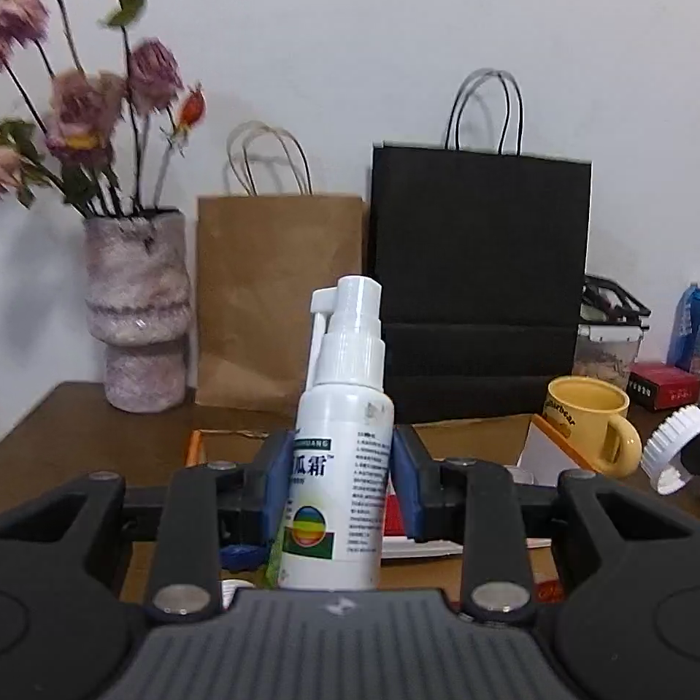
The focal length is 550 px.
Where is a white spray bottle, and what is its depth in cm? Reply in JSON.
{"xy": [341, 462], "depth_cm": 13.1}
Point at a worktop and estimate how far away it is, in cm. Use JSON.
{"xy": [4, 477], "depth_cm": 46.0}
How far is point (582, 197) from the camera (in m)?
0.58
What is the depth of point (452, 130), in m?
0.66
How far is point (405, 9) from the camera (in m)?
0.62
